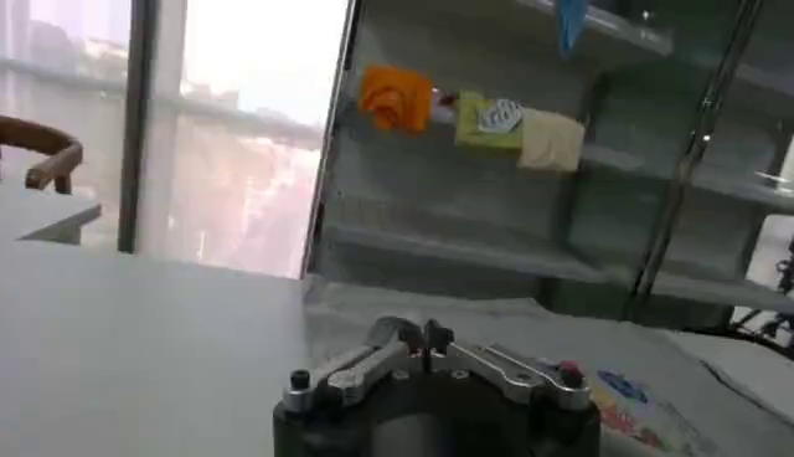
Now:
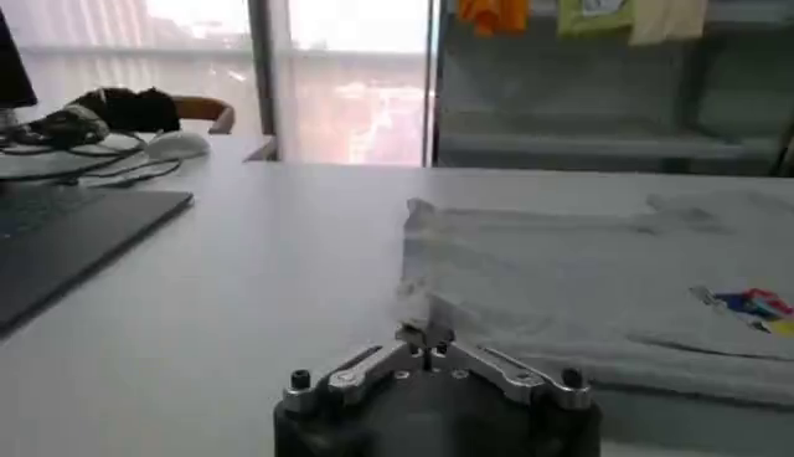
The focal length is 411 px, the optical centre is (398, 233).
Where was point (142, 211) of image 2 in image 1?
out of view
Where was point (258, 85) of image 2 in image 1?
[126, 124]
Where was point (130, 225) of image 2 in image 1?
out of view
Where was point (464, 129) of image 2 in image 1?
[355, 219]
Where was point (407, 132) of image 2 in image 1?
[296, 207]
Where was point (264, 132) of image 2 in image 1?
[125, 179]
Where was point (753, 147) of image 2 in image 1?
[614, 276]
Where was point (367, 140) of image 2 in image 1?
[250, 209]
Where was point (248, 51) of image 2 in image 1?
[123, 87]
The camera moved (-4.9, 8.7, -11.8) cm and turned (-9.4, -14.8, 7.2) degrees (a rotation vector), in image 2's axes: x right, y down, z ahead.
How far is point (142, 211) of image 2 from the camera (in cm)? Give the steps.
Match in image 1: out of view, so can't triangulate
Depth ≈ 45.2 cm
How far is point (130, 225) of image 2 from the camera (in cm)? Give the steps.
Match in image 1: out of view, so can't triangulate
Depth ≈ 41.8 cm
